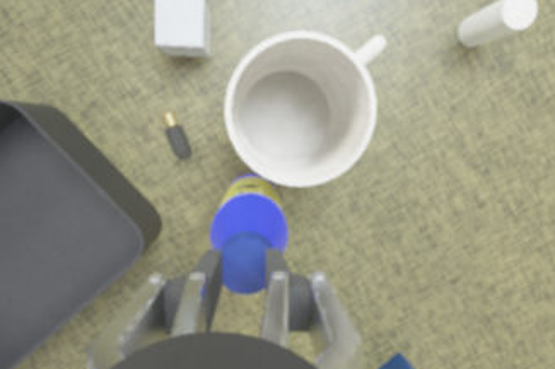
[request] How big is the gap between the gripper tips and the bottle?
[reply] 1.1 cm
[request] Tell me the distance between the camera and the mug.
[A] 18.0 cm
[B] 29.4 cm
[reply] B
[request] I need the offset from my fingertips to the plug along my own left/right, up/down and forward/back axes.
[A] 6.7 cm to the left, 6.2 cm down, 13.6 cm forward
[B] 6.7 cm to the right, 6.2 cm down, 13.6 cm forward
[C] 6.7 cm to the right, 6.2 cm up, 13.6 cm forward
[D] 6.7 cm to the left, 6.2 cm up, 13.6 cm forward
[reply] D
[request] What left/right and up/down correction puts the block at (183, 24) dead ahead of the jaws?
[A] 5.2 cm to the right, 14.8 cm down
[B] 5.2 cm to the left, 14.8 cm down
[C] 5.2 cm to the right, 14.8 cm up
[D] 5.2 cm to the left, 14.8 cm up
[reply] D
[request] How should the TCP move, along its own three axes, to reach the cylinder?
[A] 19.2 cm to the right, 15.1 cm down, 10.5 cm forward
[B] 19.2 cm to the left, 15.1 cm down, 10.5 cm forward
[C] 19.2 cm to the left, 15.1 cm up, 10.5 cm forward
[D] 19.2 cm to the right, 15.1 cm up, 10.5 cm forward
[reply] D
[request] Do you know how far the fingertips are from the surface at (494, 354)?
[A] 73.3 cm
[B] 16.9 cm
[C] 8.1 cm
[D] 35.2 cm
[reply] D
